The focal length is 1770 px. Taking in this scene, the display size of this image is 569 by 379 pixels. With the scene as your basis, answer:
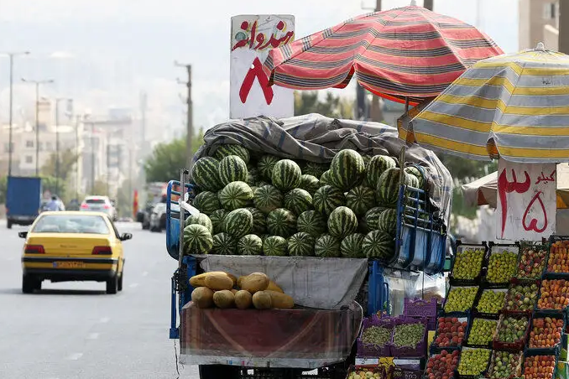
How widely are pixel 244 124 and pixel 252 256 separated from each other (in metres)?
1.76

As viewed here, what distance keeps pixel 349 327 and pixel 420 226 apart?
1.65 metres

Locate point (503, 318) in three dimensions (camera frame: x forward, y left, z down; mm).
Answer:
(15629, -1930, 1139)

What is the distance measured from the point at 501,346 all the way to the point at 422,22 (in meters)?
4.35

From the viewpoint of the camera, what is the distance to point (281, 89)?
23.8m

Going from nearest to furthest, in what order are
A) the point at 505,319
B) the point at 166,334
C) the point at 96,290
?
1. the point at 505,319
2. the point at 166,334
3. the point at 96,290

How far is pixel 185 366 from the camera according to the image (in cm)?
2042

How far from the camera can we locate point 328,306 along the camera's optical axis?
16.0 metres

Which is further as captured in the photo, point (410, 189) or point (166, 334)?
point (166, 334)

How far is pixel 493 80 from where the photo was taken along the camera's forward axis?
1624cm

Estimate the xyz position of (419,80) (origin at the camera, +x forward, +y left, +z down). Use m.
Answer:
(17.85, -1.36, -1.10)

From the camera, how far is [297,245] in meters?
16.7

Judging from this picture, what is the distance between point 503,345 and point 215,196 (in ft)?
11.0

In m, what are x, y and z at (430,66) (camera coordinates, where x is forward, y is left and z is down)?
(17.95, -1.49, -1.25)

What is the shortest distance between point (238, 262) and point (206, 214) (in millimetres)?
838

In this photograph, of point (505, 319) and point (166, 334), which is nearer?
point (505, 319)

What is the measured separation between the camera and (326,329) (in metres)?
15.8

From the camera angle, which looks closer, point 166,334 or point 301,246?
point 301,246

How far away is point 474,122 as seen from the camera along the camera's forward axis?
16157 millimetres

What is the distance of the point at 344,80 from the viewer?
18.2m

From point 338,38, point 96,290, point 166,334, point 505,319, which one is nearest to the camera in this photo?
point 505,319

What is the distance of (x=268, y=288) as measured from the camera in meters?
15.9

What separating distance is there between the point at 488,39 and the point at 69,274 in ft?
61.1
